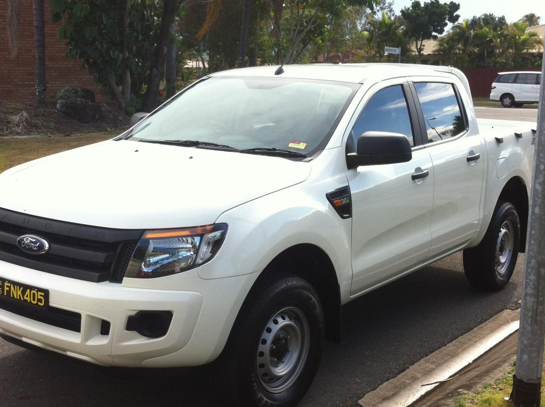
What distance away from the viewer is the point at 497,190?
19.5ft

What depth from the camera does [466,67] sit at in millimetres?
50607

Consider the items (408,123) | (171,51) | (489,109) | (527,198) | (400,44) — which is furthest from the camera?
(400,44)

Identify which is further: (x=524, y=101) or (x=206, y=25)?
(x=524, y=101)

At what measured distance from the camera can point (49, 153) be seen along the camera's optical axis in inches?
565

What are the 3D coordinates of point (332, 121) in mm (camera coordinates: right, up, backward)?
(366, 498, -4513)

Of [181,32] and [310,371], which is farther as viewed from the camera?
[181,32]

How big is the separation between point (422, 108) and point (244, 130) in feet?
4.78

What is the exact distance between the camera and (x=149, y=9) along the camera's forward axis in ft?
64.2

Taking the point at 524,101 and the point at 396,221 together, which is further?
the point at 524,101

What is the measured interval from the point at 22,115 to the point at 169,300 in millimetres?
16338

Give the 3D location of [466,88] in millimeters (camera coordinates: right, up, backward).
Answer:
(1615, 955, -6144)

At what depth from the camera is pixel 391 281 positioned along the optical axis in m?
4.93

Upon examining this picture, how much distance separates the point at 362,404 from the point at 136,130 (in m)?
2.41

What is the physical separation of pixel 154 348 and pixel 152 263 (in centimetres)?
38

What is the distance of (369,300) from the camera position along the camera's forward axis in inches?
240

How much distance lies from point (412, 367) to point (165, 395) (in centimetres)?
158

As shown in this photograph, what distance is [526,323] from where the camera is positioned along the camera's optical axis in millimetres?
3690

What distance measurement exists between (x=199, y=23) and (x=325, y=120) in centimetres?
3321

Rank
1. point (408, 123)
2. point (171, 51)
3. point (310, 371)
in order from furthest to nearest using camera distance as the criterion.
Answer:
1. point (171, 51)
2. point (408, 123)
3. point (310, 371)

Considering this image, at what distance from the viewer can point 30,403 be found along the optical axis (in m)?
3.99

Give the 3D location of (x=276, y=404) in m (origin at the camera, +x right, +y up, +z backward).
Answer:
(0.02, -1.04, -3.84)

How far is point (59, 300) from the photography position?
337 cm
